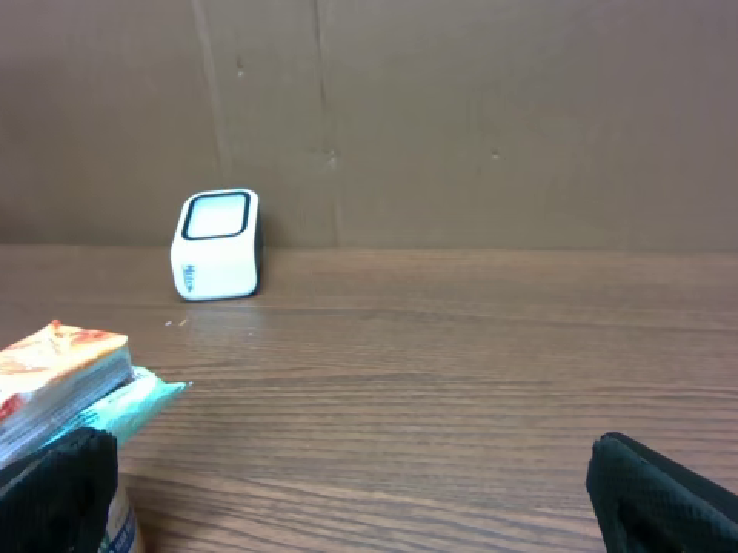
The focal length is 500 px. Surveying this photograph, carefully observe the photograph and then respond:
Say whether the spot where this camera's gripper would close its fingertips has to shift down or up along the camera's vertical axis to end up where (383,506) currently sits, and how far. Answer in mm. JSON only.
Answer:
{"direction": "down", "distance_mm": 103}

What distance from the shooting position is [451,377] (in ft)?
1.33

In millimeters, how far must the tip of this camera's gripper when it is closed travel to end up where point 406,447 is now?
259

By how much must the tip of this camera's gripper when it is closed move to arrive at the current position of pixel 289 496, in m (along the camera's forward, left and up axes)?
(0.211, 0.046, -0.102)

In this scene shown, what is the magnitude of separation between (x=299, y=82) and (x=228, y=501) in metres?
0.46

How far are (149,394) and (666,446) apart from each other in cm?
31.8

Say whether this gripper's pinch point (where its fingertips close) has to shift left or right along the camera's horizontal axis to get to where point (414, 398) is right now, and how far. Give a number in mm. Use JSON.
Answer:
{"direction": "right", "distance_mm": 38}

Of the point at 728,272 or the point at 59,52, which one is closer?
the point at 728,272

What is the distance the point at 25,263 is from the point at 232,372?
0.46 meters

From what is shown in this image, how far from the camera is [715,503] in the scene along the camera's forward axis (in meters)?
0.07

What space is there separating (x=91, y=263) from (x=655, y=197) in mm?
708

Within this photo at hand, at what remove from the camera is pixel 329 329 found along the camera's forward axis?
0.48 meters

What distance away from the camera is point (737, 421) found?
34.5cm

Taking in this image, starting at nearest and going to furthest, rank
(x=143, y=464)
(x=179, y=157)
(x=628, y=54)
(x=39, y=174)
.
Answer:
(x=143, y=464), (x=628, y=54), (x=179, y=157), (x=39, y=174)

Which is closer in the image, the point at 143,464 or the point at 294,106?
the point at 143,464

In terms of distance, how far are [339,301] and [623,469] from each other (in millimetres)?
449

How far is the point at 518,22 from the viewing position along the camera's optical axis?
1.677ft

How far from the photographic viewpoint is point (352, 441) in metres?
0.35

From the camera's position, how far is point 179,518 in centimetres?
29.6

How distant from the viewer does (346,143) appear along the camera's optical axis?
1.964 ft

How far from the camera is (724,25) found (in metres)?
0.48

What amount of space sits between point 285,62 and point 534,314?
39.1cm

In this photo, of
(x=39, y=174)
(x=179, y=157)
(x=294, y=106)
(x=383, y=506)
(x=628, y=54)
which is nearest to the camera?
(x=383, y=506)

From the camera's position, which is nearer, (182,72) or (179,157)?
(182,72)

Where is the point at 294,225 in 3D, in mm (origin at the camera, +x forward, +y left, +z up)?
(661, 99, 68)

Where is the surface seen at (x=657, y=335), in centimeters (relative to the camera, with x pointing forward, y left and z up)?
(44.1, -25.2, -5.2)

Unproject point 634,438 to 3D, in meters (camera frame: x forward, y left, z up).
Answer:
(0.336, -0.177, -0.108)
